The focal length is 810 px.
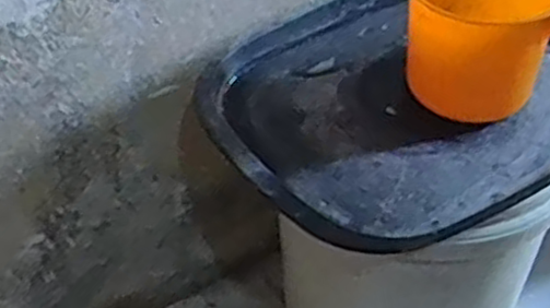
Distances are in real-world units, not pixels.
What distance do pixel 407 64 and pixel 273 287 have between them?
1.317 feet

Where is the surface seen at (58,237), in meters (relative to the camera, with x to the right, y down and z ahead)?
(-0.216, 0.084, 0.828)

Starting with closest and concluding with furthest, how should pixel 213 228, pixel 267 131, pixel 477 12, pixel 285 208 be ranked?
1. pixel 285 208
2. pixel 267 131
3. pixel 477 12
4. pixel 213 228

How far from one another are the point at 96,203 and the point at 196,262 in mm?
199

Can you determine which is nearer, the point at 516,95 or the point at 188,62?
the point at 516,95

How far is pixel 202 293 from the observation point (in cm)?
99.5

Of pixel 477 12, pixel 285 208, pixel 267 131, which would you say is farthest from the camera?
pixel 477 12

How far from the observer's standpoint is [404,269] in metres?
0.722

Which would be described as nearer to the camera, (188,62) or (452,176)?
(452,176)

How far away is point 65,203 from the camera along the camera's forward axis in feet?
2.640

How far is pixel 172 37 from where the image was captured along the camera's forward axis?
75.1cm

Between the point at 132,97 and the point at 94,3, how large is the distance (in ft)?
0.355

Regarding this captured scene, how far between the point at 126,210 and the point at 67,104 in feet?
0.537

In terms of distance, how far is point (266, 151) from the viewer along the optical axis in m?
0.668

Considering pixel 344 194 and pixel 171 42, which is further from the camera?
pixel 171 42

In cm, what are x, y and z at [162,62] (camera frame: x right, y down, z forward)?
(-10.4, -8.4, 76.3)

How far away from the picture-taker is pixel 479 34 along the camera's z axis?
2.063 ft

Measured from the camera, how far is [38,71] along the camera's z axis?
2.299ft

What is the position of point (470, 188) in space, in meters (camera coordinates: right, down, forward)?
(0.161, 0.028, 0.654)

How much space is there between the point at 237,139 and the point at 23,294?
1.078 feet

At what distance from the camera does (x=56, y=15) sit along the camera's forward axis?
679 mm

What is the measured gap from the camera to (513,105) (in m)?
0.707

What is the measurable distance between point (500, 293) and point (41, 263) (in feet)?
1.500
